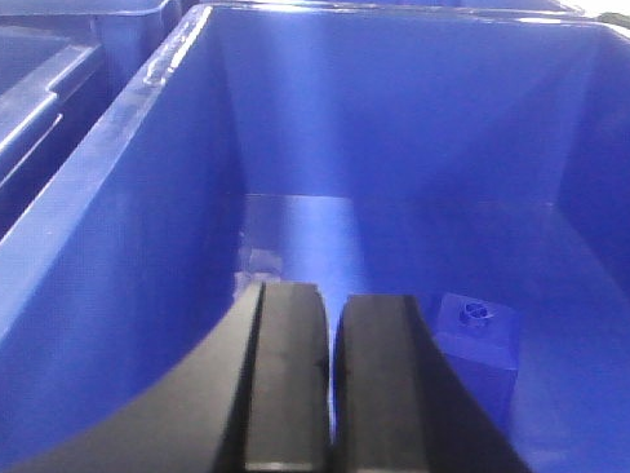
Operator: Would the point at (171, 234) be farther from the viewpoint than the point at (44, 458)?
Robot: Yes.
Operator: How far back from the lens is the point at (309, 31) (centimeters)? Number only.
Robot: 50.7
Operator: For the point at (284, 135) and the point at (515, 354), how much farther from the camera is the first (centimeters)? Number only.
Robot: 24.5
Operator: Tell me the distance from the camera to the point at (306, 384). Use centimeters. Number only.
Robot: 9.1
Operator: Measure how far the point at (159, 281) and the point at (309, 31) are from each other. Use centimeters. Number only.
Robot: 27.8
